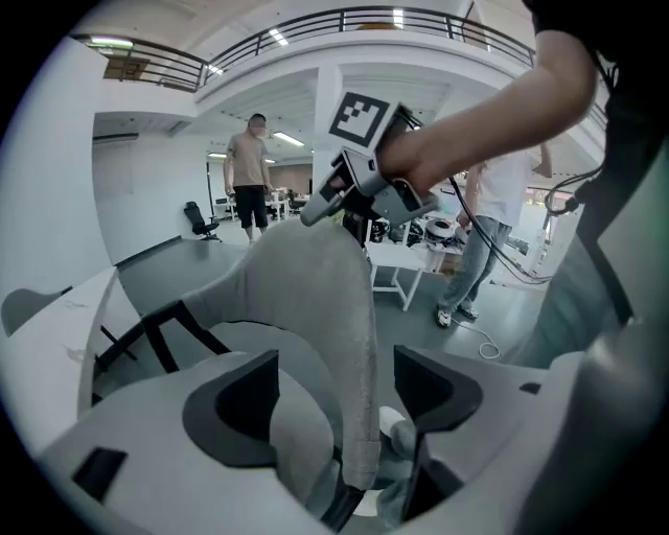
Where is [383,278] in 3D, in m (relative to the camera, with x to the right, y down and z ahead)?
(0.501, 0.086, 1.642)

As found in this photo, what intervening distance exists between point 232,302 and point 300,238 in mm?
242

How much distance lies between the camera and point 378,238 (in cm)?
181.5

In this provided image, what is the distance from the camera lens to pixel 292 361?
0.800 m

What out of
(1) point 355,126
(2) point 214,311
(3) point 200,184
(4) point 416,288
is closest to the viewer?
(1) point 355,126

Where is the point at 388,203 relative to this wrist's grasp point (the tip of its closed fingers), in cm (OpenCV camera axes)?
(5.3, -13.3, 6.2)

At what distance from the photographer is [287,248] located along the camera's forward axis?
0.971 ft

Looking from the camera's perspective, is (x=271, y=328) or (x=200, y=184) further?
(x=200, y=184)

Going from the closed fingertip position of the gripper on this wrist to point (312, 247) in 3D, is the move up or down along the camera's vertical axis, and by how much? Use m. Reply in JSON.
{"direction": "up", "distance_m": 0.095}

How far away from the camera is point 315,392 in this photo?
2.171ft

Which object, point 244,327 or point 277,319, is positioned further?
point 244,327

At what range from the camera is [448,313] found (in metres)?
1.084

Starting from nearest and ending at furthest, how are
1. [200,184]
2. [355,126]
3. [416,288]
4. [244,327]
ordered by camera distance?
[355,126], [244,327], [416,288], [200,184]

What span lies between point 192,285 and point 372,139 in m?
2.080

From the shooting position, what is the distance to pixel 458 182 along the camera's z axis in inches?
51.27

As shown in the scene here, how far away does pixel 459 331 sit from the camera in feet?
3.248

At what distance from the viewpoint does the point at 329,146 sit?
55.88 inches

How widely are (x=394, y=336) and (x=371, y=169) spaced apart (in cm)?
108.0

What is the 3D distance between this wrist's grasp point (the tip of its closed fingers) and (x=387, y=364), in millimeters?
910

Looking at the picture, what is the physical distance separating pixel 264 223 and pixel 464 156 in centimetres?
249.8

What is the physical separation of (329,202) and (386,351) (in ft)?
3.181

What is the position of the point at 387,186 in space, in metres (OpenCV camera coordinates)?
(0.057, -0.095, 0.160)

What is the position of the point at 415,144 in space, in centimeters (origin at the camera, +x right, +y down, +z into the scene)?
(7.9, -12.6, 12.3)

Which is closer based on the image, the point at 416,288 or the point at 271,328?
the point at 271,328

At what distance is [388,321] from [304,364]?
0.670 meters

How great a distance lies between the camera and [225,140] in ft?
10.617

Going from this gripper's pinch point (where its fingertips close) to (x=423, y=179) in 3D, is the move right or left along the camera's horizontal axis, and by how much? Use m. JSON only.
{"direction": "right", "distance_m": 0.087}
